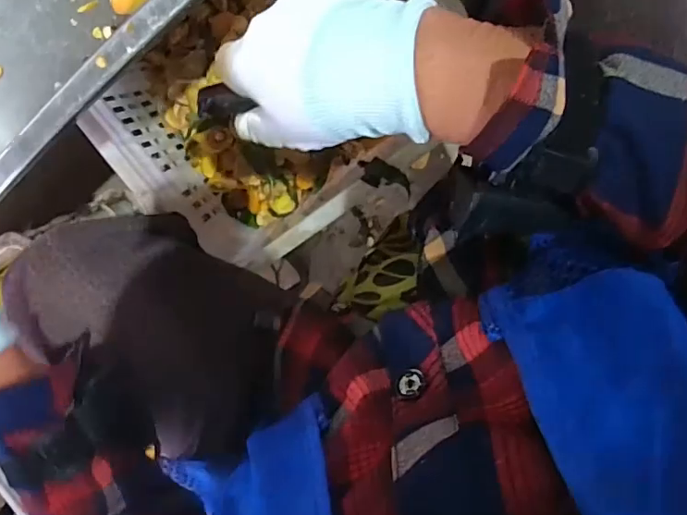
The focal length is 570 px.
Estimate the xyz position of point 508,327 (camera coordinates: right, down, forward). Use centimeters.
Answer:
(6.8, 2.7, 22.1)

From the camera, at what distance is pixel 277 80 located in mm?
271

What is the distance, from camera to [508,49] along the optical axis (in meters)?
0.234

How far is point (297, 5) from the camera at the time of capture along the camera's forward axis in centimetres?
26.9

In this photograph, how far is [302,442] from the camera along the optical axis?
254 mm

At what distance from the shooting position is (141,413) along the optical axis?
0.361 m

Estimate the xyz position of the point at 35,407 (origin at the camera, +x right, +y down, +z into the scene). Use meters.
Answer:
(-0.176, 0.091, 0.289)

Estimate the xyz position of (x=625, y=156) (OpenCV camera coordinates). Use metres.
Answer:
(0.131, -0.043, 0.232)

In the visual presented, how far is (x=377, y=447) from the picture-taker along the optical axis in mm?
234

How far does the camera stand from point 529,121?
0.724 feet

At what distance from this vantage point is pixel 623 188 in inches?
9.53

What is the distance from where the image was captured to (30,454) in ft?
0.960
